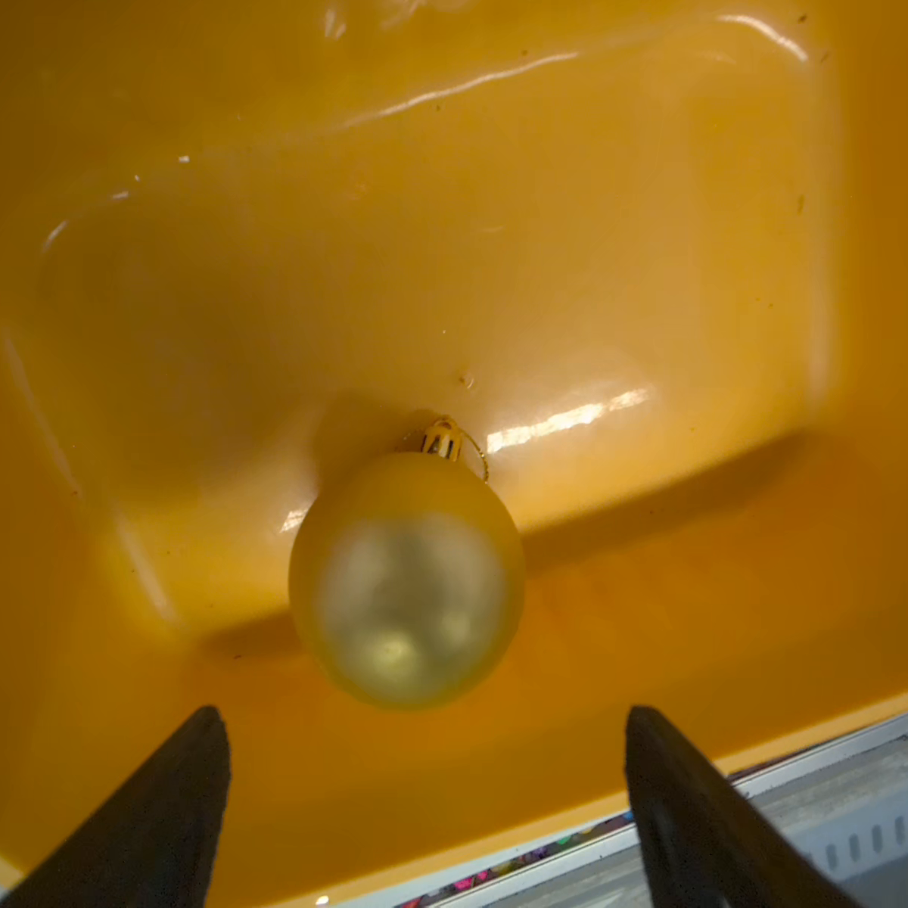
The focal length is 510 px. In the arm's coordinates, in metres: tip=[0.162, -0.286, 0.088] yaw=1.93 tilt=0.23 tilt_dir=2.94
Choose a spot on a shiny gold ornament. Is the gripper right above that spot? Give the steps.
Shiny gold ornament: at (408, 565)
Spot straight below the gripper: (423, 647)
Error right in the picture ≈ -0.003 m
Error up in the picture ≈ 0.018 m
Picture right, in the arm's axes = (cos(yaw), sin(yaw)) = (cos(1.93), sin(1.93)) = (-0.352, 0.936)
Picture up, in the arm's axes = (-sin(yaw), cos(yaw)) = (-0.936, -0.352)
Move = error right × picture right + error up × picture up = -0.003 × (-0.352, 0.936) + 0.018 × (-0.936, -0.352) = (-0.016, -0.009) m
Goal = tip + move = (0.162, -0.286) + (-0.016, -0.009) = (0.146, -0.295) m
Distance to move = √((-0.016)² + (-0.009)²) = 0.018 m
Lined up (within 0.02 m)? 0.018 < 0.02, so yes
